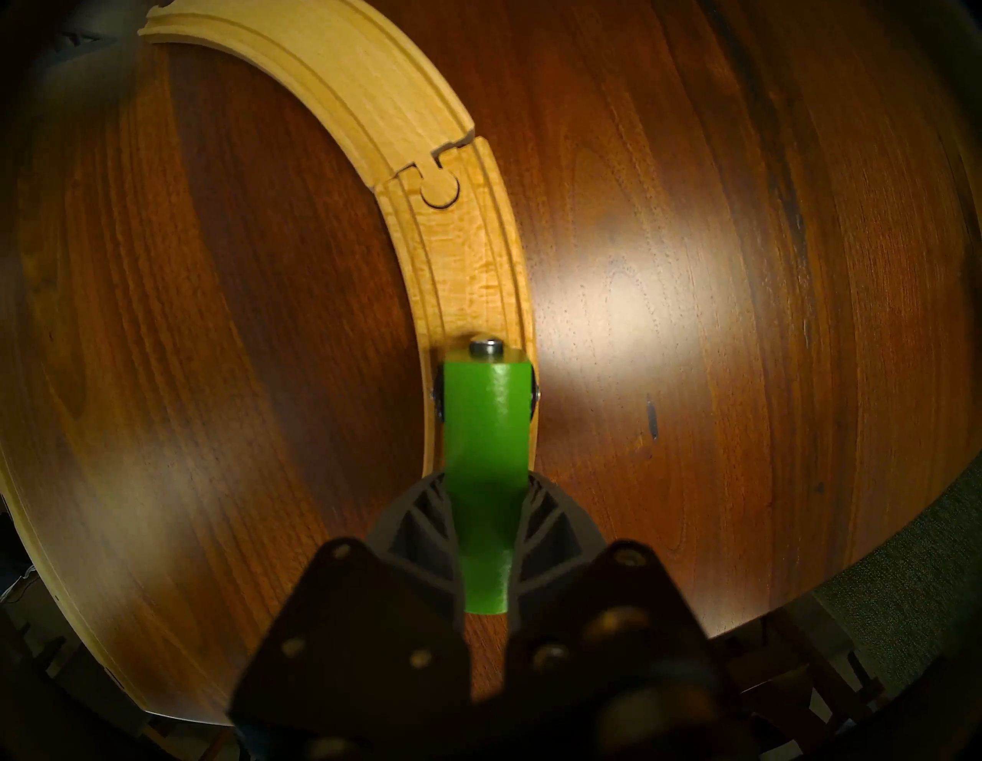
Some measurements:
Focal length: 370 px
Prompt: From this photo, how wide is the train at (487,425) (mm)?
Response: 23mm

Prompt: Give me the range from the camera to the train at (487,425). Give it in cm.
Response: 9.6cm

